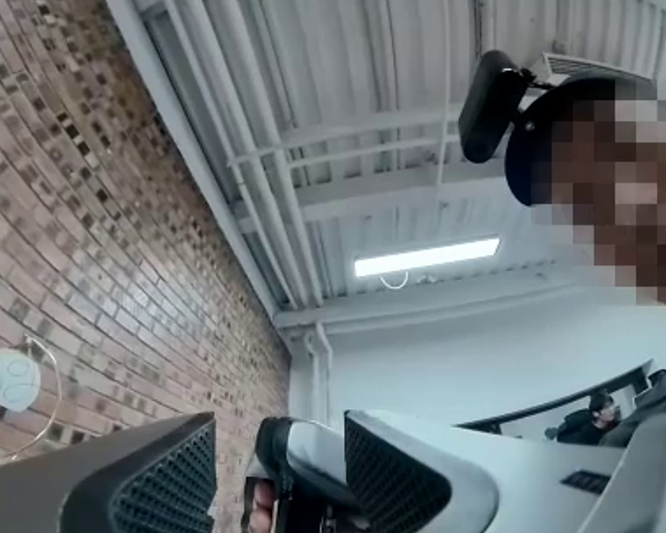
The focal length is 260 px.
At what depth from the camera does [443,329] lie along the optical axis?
3303mm

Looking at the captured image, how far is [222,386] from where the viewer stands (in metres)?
1.41

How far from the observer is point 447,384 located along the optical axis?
2.89 meters

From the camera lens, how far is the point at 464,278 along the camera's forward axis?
319.5 cm

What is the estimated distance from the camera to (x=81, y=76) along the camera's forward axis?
56.3 cm

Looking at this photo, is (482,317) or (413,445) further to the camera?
(482,317)

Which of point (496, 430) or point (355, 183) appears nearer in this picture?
point (355, 183)

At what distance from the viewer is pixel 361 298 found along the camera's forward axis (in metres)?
3.10

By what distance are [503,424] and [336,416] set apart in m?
2.09

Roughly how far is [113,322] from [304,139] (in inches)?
58.68

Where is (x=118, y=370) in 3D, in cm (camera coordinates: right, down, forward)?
(-70.5, 35.3, 67.1)

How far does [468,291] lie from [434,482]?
342.6 cm

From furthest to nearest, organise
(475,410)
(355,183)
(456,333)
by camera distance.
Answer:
1. (456,333)
2. (475,410)
3. (355,183)

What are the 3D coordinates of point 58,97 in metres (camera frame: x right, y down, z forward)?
(-0.827, -0.564, 0.480)

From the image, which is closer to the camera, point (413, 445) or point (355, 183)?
point (413, 445)

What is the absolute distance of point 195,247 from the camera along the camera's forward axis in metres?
1.33

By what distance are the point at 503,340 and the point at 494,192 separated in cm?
201.1

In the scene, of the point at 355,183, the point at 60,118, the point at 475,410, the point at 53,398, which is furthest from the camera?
the point at 475,410

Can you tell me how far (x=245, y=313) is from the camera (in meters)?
1.95

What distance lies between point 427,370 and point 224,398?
2431 millimetres

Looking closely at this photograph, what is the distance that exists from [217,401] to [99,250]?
3.514 feet

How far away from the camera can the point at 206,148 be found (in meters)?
1.79

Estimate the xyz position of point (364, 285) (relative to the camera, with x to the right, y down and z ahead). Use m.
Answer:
(0.389, 0.234, 3.276)
